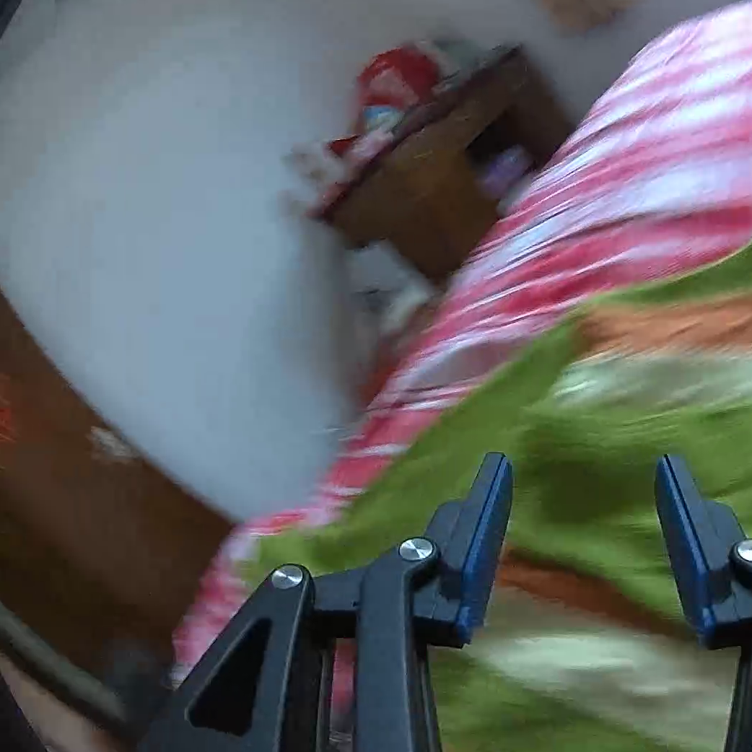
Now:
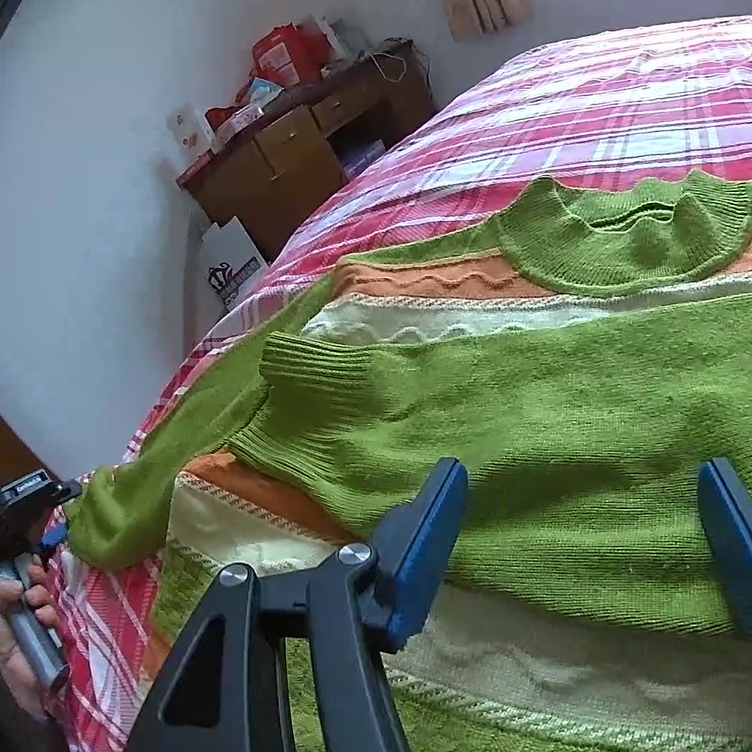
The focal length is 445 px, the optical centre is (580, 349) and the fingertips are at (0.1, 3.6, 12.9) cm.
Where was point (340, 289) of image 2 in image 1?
[592, 341]
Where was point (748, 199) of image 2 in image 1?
out of view
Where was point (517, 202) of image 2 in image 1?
out of view
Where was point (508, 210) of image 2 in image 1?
out of view
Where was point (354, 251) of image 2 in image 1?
[576, 288]
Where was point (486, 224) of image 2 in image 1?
[741, 255]
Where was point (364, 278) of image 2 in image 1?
[621, 328]
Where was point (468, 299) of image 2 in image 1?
out of view
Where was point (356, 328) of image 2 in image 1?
[635, 391]
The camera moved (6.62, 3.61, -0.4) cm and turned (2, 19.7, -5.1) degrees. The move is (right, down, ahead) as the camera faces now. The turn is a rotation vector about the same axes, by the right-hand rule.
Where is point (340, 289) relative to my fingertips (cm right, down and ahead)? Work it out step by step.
Match in image 1: (592, 341)
Lens distortion: too large to triangulate
Estimated depth ≈ 23.3 cm
Right of the camera ≈ -14.2 cm
Down from the camera ≈ -3.5 cm
Offset = (right, down, depth) - fingertips = (-14.2, -3.5, 23.3) - (0.1, 3.6, 12.9) = (-14.3, -7.1, 10.4) cm
Between the fingers? no
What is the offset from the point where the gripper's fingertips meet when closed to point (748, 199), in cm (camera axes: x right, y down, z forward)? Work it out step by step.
Match in image 1: out of view, so can't triangulate
Estimated depth ≈ 20.9 cm
Right of the camera ≈ 8.6 cm
Down from the camera ≈ -7.8 cm
Offset = (right, down, depth) - fingertips = (8.6, -7.8, 20.9) - (0.1, 3.6, 12.9) = (8.5, -11.4, 8.0) cm
Between the fingers? no
